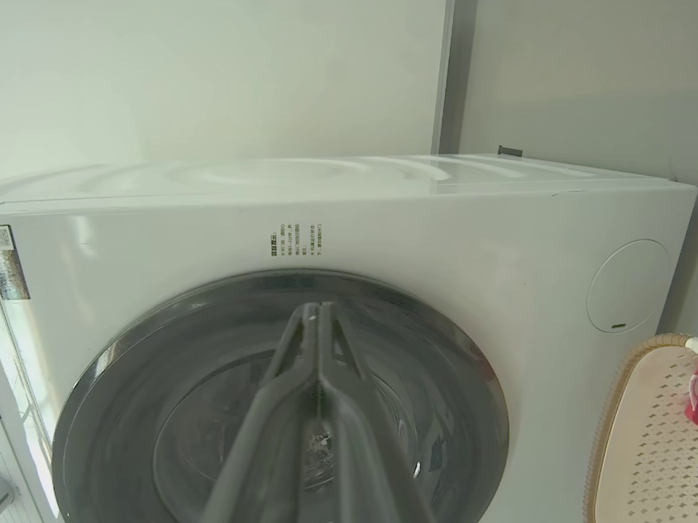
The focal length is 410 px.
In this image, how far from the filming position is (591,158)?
651 millimetres

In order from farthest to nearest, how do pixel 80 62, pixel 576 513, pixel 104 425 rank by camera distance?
pixel 80 62, pixel 576 513, pixel 104 425

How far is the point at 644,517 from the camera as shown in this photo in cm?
44.9

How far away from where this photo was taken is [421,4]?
94.0 centimetres

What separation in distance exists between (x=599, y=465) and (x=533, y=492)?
14.2 cm

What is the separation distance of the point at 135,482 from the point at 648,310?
25.27 inches

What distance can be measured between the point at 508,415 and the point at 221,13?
910mm

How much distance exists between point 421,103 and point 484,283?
2.285 ft

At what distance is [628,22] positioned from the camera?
0.583 m

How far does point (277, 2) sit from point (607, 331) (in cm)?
86.1

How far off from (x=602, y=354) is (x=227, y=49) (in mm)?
888

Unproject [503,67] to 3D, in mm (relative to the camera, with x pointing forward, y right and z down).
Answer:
(893, 320, -403)

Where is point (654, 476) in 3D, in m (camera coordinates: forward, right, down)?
(0.448, 0.356, 0.249)

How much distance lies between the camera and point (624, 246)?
0.468 meters

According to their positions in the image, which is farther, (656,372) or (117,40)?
(117,40)

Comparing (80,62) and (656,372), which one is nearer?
(656,372)

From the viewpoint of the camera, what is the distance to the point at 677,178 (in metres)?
0.512

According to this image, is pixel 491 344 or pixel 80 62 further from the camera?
pixel 80 62

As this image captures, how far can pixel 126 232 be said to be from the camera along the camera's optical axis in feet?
1.183

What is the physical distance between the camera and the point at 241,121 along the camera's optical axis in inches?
36.96

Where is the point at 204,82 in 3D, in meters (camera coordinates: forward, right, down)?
(0.899, -0.309, -0.382)

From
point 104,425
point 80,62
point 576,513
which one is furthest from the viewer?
point 80,62

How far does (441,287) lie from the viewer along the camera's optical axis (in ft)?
1.412
